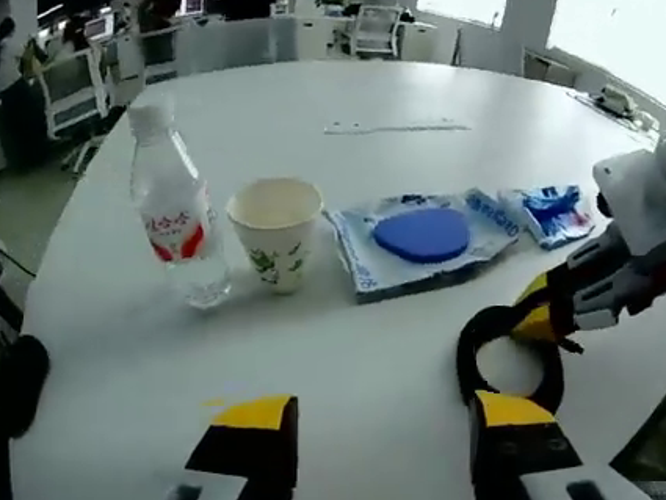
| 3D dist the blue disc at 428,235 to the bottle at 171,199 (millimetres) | 243 |
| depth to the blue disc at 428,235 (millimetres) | 340 |
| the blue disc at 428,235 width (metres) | 0.10 |
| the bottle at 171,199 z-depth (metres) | 0.18 |
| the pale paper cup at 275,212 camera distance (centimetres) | 27 |
